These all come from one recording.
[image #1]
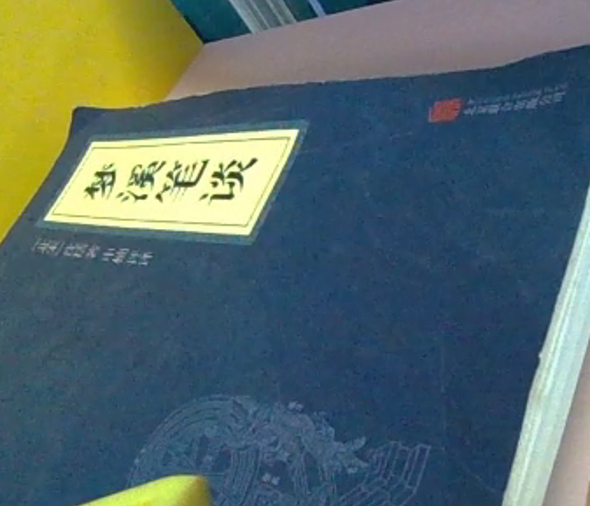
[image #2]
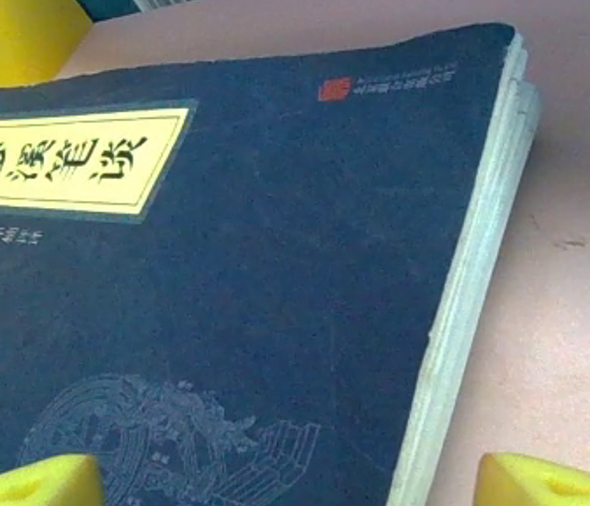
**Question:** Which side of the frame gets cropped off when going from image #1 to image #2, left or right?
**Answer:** Left.

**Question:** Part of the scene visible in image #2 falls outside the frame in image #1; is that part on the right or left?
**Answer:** Right.

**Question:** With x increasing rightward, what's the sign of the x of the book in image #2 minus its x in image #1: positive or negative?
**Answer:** Negative.

